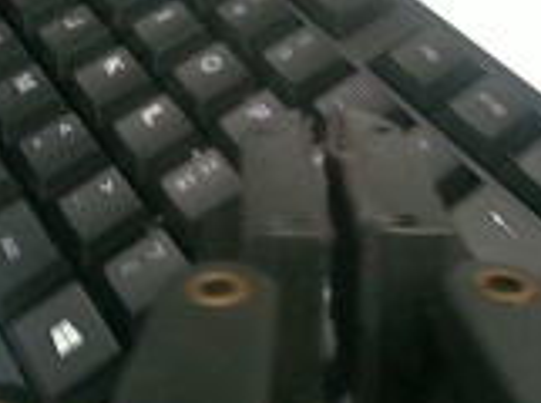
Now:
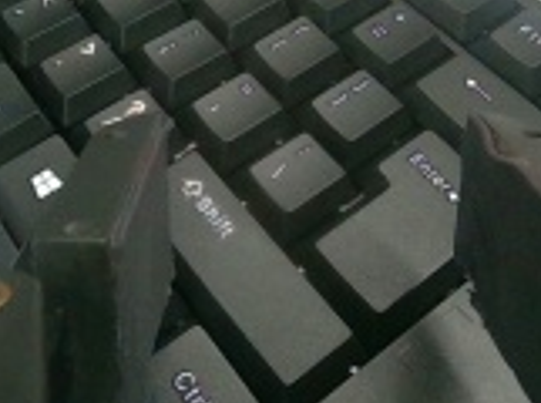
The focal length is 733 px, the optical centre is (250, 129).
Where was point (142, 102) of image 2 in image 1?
[161, 244]
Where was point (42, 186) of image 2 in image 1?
[62, 341]
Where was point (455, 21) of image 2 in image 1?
[480, 145]
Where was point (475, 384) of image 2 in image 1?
out of view
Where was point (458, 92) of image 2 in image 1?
[484, 230]
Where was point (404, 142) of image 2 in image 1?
hidden
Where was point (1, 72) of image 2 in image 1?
[20, 210]
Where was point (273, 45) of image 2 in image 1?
hidden
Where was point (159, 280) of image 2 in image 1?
out of view
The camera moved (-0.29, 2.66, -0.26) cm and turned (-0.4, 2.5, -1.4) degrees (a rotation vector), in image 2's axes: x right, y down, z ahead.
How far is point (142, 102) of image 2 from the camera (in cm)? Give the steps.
Same point in image 1: (161, 244)
Lens distortion: small
Corrected for the turn = (161, 244) rotated by (0.4, -2.5, 1.4) degrees = (126, 237)
Shift in y = 237 − 102 = 135 px
Pixels from centre = 237 − 129 = 108 px
Depth = (focal length × move down − pixels from centre × move ahead) ÷ shift = (733 × 2.66 − 108 × (-0.26)) ÷ 135 = (1949.78 − (-28.08)) ÷ 135 = 1977.86 ÷ 135 = 14.7 cm
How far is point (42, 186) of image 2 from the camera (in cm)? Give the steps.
Same point in image 1: (62, 341)
Lens distortion: small
Corrected for the turn = (62, 341) rotated by (0.4, -2.5, 1.4) degrees = (23, 333)
Shift in y = 333 − 186 = 147 px
Pixels from centre = 333 − 129 = 204 px
Depth = (focal length × move down − pixels from centre × move ahead) ÷ shift = (733 × 2.66 − 204 × (-0.26)) ÷ 147 = (1949.78 − (-53.04)) ÷ 147 = 2002.82 ÷ 147 = 13.6 cm
